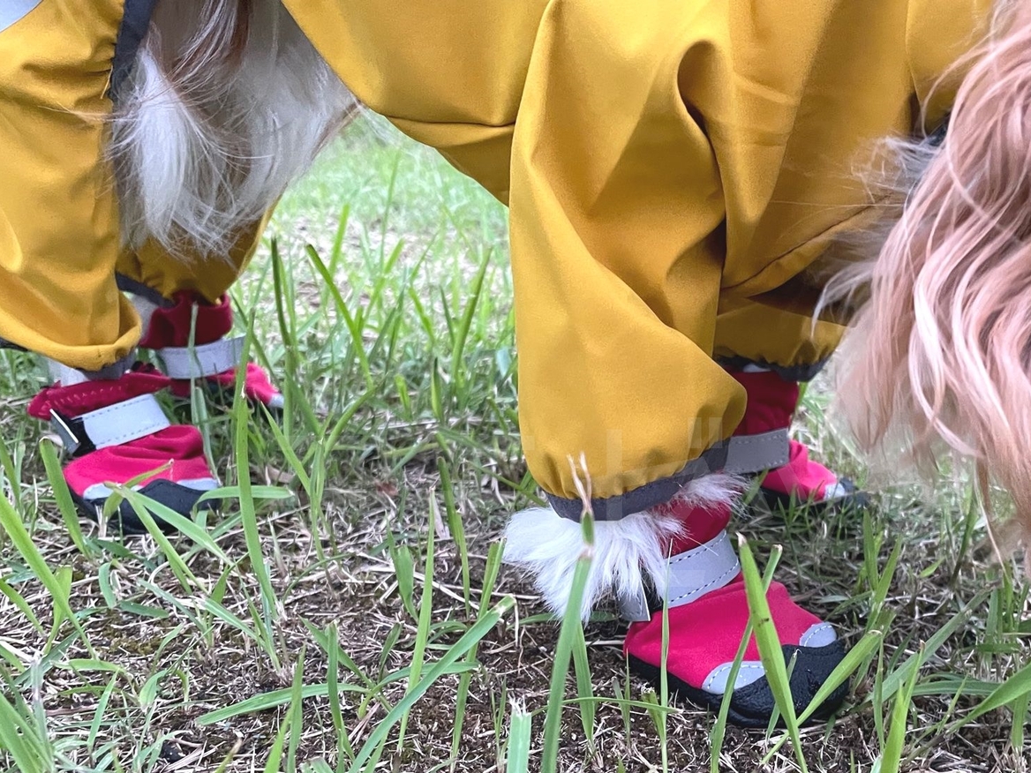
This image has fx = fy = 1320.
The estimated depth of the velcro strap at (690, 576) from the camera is 39.2 cm.
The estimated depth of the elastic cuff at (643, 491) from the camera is 34.9 cm.
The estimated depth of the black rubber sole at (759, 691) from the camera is 37.0 cm.
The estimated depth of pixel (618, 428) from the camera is 33.4 cm.
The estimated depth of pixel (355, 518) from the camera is 45.4 cm.
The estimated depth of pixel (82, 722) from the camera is 34.4 cm.
